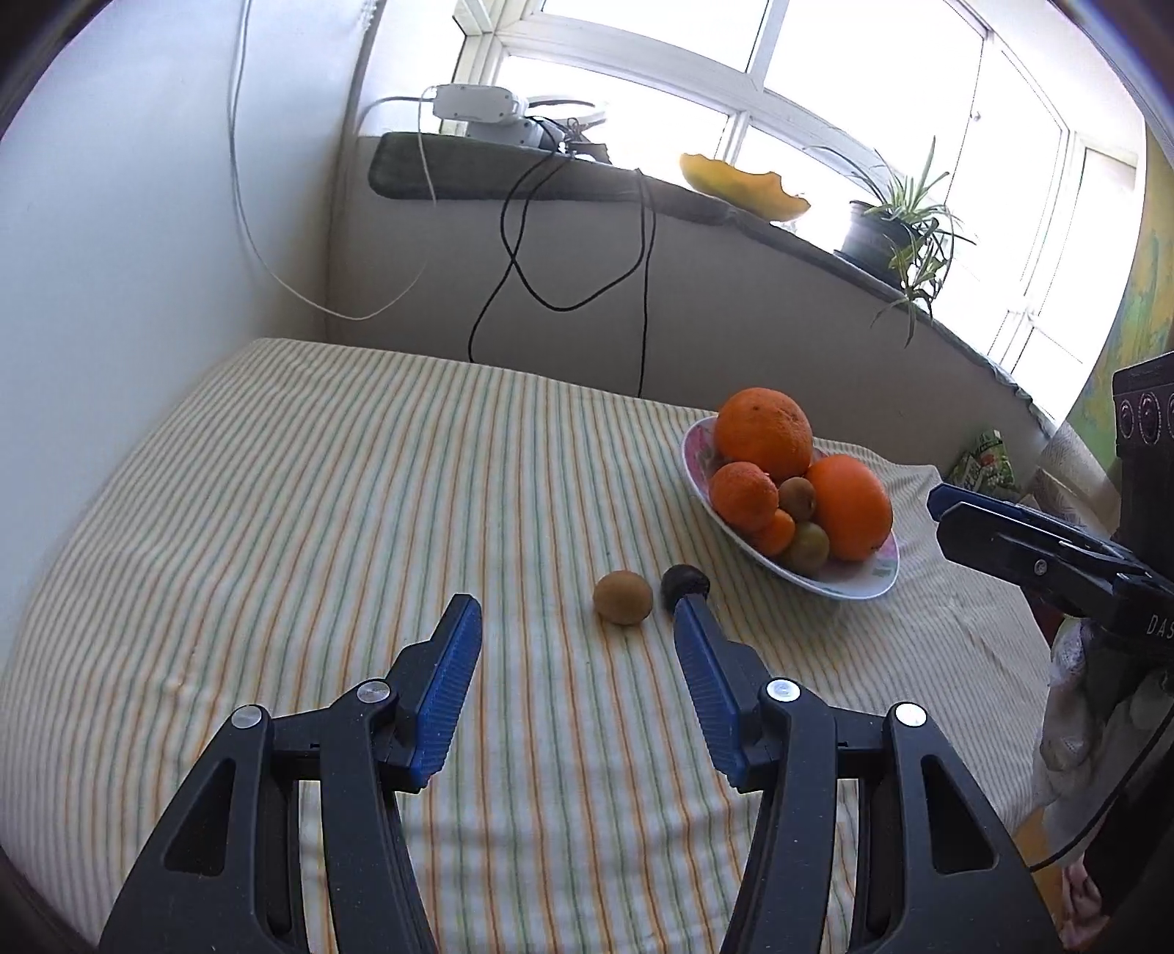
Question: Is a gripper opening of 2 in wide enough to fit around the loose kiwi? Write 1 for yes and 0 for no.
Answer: 1

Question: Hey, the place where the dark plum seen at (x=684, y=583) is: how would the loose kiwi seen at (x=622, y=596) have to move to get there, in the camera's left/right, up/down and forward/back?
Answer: 1.2 in to the right, then 0.1 in up, then 0.5 in forward

